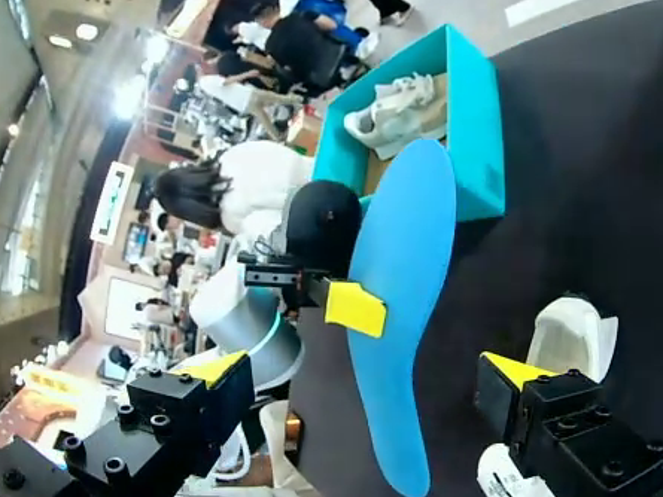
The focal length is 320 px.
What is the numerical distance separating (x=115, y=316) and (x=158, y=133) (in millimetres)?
3558

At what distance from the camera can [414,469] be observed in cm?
16.8

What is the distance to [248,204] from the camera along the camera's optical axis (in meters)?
1.052

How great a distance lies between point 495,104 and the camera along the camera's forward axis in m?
0.426

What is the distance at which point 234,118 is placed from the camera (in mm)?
4333

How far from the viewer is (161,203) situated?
103.4cm

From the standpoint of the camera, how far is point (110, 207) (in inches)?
202.50

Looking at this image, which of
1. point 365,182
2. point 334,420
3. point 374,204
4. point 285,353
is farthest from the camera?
point 365,182

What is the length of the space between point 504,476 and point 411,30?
2.863 metres

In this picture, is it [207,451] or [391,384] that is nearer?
[207,451]

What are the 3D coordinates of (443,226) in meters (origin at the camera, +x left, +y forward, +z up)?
(-0.057, 0.152, 0.011)

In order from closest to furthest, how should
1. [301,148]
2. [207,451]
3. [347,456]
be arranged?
[207,451] < [347,456] < [301,148]

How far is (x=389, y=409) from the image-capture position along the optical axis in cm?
17.6

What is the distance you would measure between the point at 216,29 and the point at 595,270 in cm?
612.6

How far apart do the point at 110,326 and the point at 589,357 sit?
6575mm

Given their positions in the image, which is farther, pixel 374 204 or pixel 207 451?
pixel 374 204

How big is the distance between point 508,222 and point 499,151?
4.51 inches

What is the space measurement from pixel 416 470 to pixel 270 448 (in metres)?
1.295

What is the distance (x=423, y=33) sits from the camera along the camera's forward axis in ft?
6.480

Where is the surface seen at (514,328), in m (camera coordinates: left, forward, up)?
(-0.238, 0.352, -0.107)

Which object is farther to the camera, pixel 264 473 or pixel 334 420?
pixel 264 473

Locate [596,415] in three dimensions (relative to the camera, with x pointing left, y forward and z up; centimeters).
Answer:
(-6.8, 5.1, -4.6)

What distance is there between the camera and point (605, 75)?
0.267m
